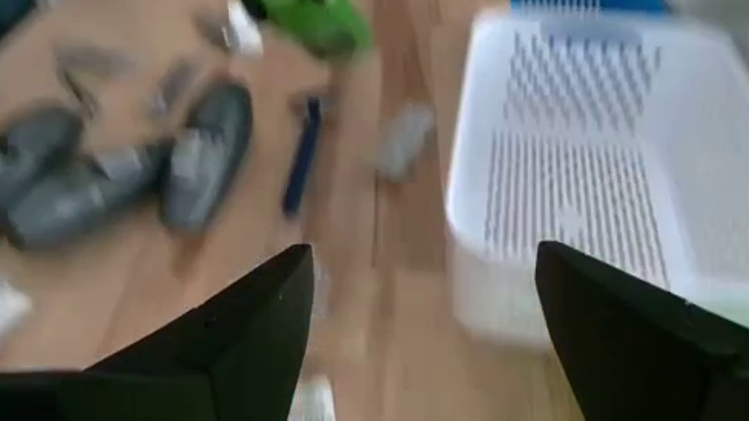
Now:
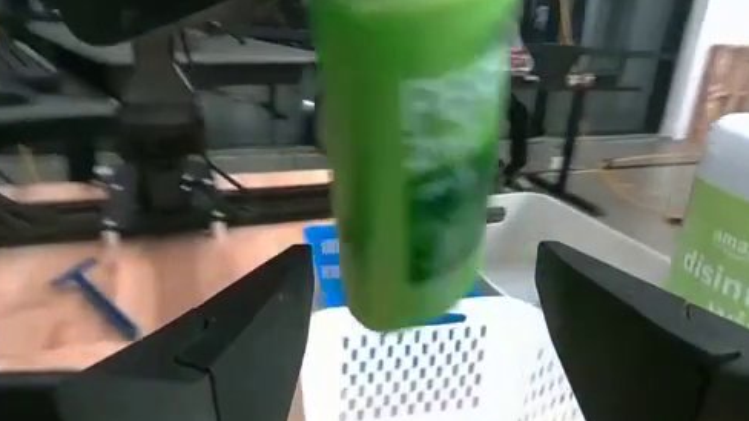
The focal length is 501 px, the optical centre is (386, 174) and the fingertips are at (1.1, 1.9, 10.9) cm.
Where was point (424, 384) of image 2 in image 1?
[582, 93]
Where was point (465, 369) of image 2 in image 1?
[627, 86]
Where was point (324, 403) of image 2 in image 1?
[491, 90]
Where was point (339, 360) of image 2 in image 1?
[510, 53]
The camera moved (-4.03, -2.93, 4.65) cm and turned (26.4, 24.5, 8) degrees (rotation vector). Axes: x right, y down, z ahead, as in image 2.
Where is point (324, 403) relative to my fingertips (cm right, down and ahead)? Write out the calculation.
Same point in image 1: (491, 90)
Lens distortion: small
With the camera's turn undone = (491, 90) rotated by (-26.4, -24.5, -8) degrees = (274, 331)
Parallax in y = 331 − 403 = -72 px
Pixels from centre = 331 − 174 = 157 px
Depth = (focal length × move down − pixels from centre × move ahead) / parallax = (501 × (-2.93) − 157 × 4.65) / (-72) = (-1467.93 − 730.05) / (-72) = -2197.98 / (-72) = 30.5 cm
Right of the camera = (x − centre x) × depth / focal length = (324 − 386) × 30.5 / 501 = -3.8 cm
Down from the camera = (y − centre y) × depth / focal length = (403 − 174) × 30.5 / 501 = 13.9 cm
Offset = (right, down, depth) − fingertips = (-3.8, 13.9, 30.5) − (1.1, 1.9, 10.9) = (-4.9, 12.0, 19.6) cm
Between the fingers? no
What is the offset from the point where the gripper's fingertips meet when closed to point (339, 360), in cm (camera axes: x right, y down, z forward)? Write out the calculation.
Same point in image 1: (510, 53)
Lens distortion: small
With the camera's turn undone = (510, 53) rotated by (-26.4, -24.5, -8) degrees = (288, 290)
Parallax in y = 290 − 360 = -70 px
Pixels from centre = 290 − 174 = 116 px
Depth = (focal length × move down − pixels from centre × move ahead) / parallax = (501 × (-2.93) − 116 × 4.65) / (-70) = (-1467.93 − 539.4) / (-70) = -2007.33 / (-70) = 28.7 cm
Right of the camera = (x − centre x) × depth / focal length = (339 − 386) × 28.7 / 501 = -2.7 cm
Down from the camera = (y − centre y) × depth / focal length = (360 − 174) × 28.7 / 501 = 10.7 cm
Offset = (right, down, depth) − fingertips = (-2.7, 10.7, 28.7) − (1.1, 1.9, 10.9) = (-3.8, 8.8, 17.8) cm
Between the fingers? no
